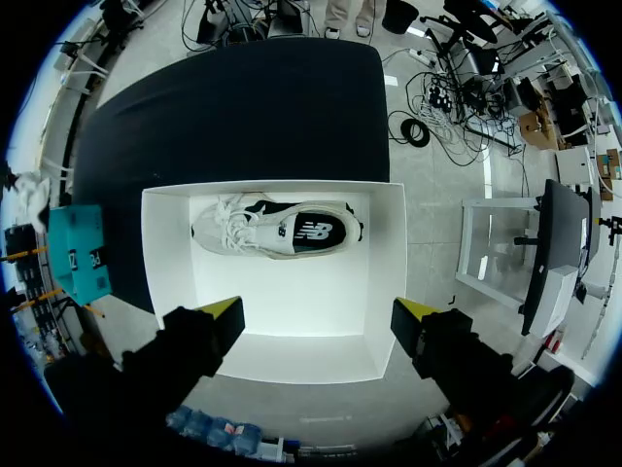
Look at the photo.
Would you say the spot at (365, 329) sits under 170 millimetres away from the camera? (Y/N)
N.
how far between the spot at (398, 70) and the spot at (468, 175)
907 millimetres.
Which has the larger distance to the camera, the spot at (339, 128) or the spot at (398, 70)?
The spot at (398, 70).
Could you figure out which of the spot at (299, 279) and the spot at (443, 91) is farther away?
The spot at (443, 91).
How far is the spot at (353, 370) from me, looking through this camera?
289 millimetres.
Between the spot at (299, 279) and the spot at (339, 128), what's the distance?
298 millimetres.
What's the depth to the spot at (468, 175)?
1123 millimetres.
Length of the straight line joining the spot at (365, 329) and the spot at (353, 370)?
105 millimetres.
